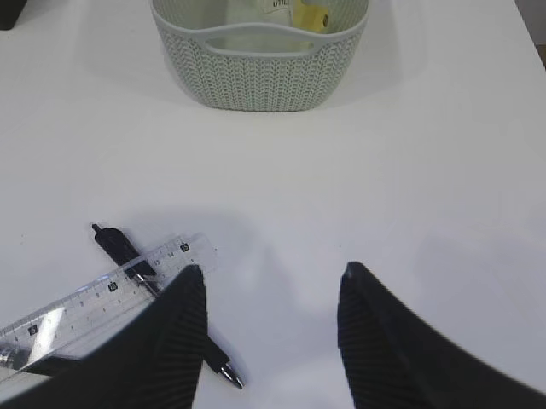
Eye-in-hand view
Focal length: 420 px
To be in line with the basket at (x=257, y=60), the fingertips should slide 0.5 cm left.
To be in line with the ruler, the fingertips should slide 10.7 cm left.
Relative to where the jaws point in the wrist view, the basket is 3.6 cm up.
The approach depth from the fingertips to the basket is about 19.1 cm.
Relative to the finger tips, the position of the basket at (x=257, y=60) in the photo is higher.
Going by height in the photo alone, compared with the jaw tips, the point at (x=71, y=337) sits lower.
